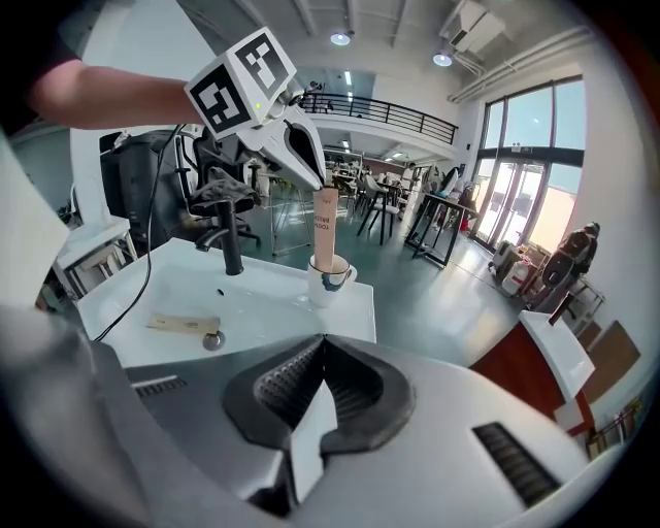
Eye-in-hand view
Looking at this photo, what's the depth of the spot at column 342, row 210 (mm)?
Answer: It's about 3183 mm away.
Depth reading at the spot at column 439, row 151 (mm)?
Answer: Somewhere near 4065 mm.
Estimate the real-world distance between the spot at column 466, row 289 and the spot at column 223, row 290. [mm]
Answer: Roughly 2098 mm.
Guess how far the spot at column 420, row 299 is from the lens. [mm]
Answer: Estimated at 1159 mm.
If you measured from the camera, would the spot at column 457, row 322 or the spot at column 223, row 290 be closer?
Answer: The spot at column 223, row 290 is nearer.
